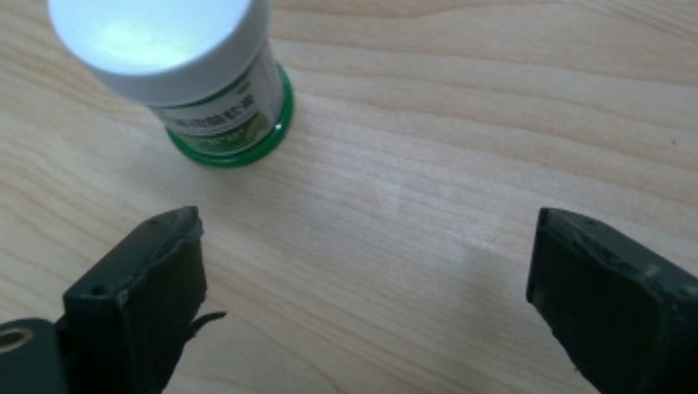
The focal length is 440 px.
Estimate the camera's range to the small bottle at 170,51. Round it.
Its depth is about 8 cm.
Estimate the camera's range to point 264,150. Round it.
Its depth is about 13 cm.
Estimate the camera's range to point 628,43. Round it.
Its depth is about 14 cm.
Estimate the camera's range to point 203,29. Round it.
Its depth is about 8 cm.
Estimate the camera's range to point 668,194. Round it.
Its depth is about 12 cm.
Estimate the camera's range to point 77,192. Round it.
Its depth is about 13 cm.
